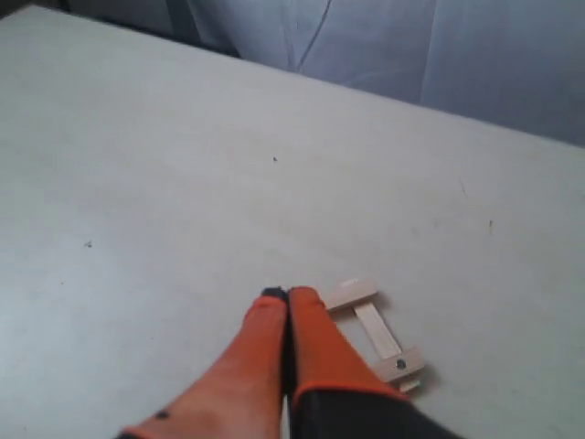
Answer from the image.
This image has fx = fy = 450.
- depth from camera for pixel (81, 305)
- 17.3 inches
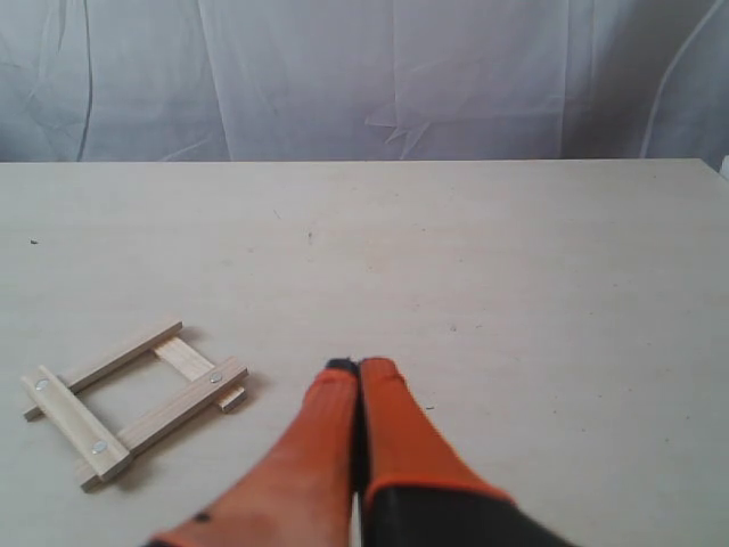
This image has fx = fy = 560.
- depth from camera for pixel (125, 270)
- 20.0 inches
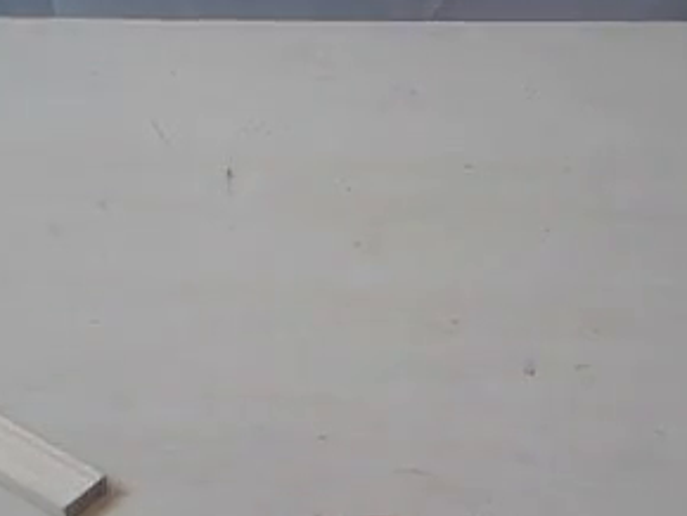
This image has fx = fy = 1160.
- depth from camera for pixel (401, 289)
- 18.1 inches
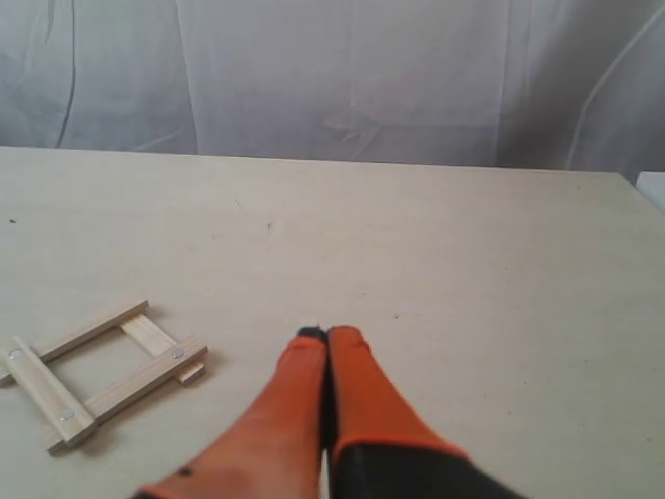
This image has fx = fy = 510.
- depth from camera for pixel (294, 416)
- 3.1 inches
